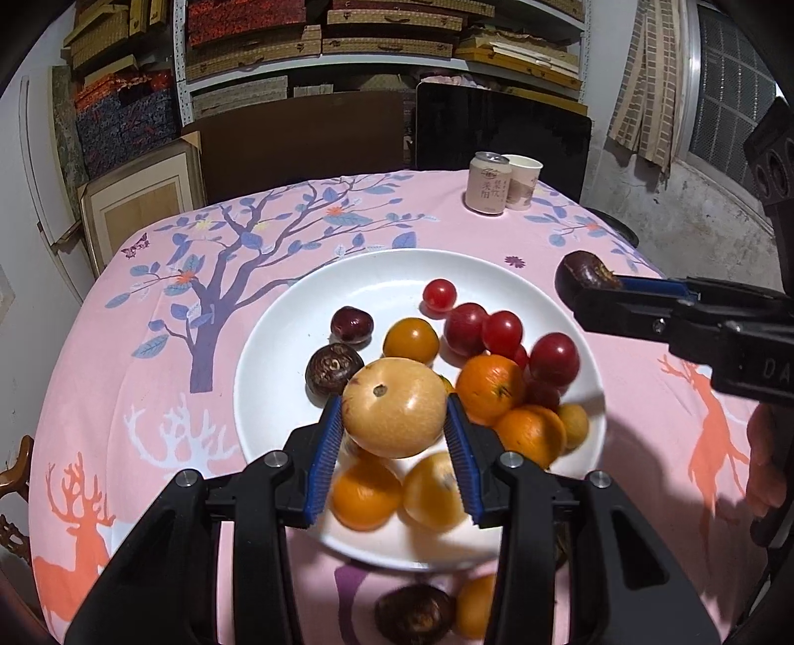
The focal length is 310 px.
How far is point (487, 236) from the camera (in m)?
0.387
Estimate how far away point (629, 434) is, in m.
0.184
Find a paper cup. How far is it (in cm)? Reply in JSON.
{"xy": [521, 181], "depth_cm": 41.7}
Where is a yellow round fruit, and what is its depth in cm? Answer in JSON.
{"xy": [395, 407], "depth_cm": 10.2}
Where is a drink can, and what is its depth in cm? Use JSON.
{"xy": [488, 183], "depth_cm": 39.7}
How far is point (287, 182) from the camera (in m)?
1.079
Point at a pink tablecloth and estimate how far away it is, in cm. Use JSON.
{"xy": [149, 348], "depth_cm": 23.0}
